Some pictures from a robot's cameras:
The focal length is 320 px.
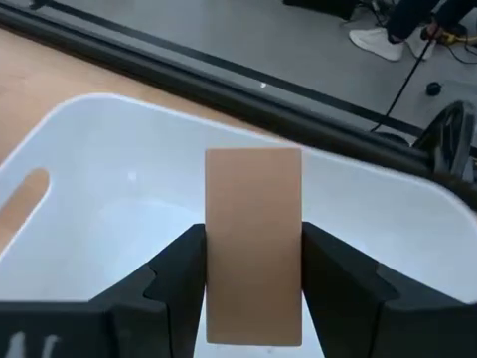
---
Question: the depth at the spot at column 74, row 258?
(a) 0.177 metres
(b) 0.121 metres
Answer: a

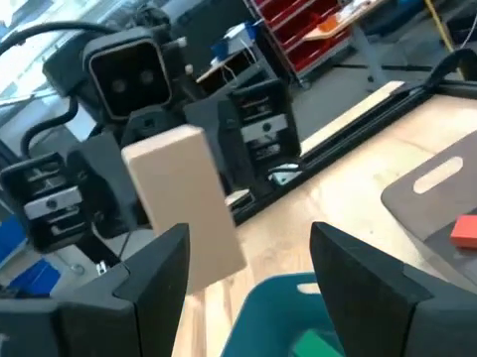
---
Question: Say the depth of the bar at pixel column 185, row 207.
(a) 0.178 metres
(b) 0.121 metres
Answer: b

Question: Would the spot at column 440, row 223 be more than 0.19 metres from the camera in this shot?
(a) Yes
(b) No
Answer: a

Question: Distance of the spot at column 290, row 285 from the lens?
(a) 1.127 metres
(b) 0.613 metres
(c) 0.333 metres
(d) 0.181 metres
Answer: c

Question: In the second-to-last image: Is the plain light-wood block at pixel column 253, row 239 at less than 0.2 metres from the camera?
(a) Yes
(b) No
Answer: a

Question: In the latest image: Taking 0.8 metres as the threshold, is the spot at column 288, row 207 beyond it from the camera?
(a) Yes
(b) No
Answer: b

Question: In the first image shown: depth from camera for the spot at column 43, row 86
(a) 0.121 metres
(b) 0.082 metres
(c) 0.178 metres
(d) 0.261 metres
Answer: d

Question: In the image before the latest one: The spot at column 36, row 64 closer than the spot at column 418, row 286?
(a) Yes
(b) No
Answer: b

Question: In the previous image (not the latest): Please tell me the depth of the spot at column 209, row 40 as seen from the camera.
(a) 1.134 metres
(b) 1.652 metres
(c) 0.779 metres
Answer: b

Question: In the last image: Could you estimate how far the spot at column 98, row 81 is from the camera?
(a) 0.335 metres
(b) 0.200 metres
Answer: b

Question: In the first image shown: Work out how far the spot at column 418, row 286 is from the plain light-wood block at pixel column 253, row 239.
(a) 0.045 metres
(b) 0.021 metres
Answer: a

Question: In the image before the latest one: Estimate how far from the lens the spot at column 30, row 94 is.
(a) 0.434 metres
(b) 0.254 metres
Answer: b

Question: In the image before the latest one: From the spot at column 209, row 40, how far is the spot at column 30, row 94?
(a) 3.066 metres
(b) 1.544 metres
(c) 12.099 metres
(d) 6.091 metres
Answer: b

